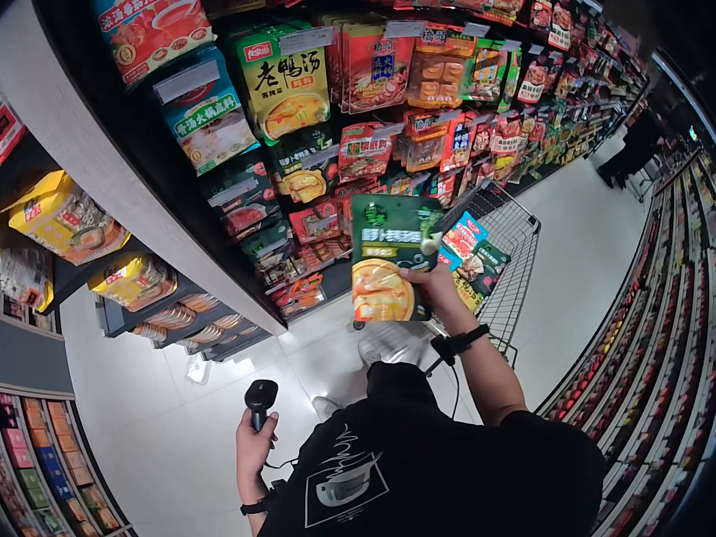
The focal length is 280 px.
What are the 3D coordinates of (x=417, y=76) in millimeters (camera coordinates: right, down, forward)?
(181, -540, 627)

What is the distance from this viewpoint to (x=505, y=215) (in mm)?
1235

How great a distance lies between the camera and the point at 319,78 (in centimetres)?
50.1

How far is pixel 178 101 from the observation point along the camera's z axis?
349 millimetres

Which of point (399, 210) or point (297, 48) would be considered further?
point (399, 210)

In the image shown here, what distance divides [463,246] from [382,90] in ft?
2.925

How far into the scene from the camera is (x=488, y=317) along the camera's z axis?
1080 mm

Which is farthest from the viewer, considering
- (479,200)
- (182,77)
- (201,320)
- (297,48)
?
(479,200)

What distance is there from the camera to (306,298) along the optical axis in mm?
1467

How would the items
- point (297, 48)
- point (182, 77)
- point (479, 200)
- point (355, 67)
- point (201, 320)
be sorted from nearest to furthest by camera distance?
1. point (182, 77)
2. point (297, 48)
3. point (355, 67)
4. point (201, 320)
5. point (479, 200)

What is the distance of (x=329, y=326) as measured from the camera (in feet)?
5.098

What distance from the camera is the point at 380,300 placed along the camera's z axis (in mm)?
543

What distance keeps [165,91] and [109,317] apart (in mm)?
708

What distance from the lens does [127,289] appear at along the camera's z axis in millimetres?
487

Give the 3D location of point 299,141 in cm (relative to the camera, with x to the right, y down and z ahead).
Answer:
(-15.0, -33.9, 66.6)

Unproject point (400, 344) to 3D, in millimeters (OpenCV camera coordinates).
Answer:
(263, 463, 1631)

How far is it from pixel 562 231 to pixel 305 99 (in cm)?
232.0

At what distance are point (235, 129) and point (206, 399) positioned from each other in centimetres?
161.7

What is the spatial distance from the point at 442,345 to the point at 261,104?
2.091 feet

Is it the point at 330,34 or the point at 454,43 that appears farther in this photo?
the point at 454,43

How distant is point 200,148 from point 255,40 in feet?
0.840

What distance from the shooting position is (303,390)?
4.665ft
